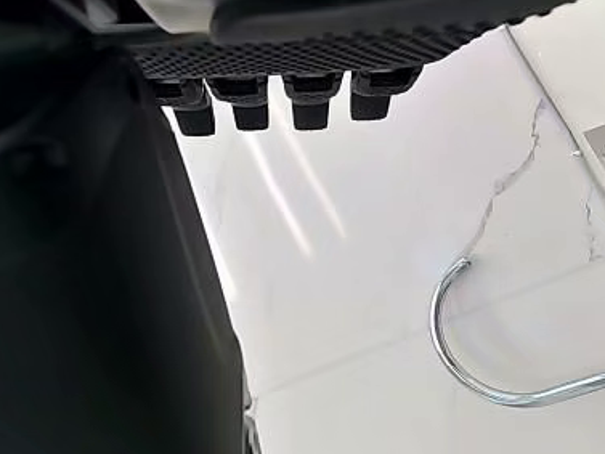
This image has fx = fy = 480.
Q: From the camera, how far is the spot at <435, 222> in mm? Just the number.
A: 716
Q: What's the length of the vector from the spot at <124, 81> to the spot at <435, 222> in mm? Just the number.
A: 696
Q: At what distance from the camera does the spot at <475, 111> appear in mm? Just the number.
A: 686
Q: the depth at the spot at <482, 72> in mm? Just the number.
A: 680
